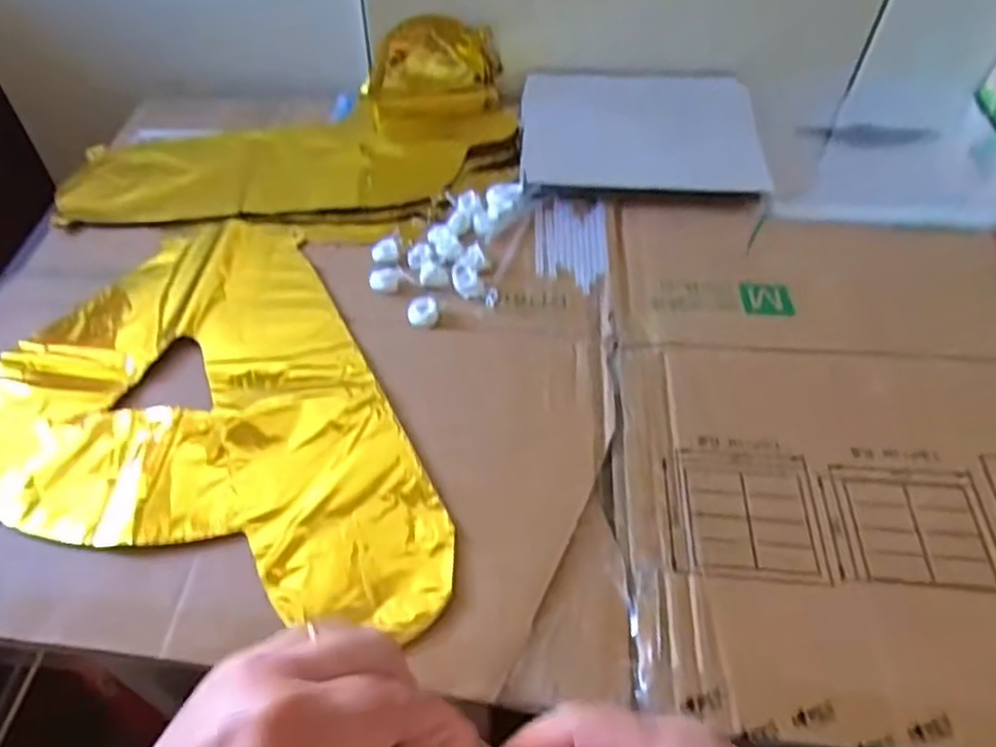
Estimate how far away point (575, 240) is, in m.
0.56
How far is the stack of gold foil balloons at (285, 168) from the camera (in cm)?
64.5
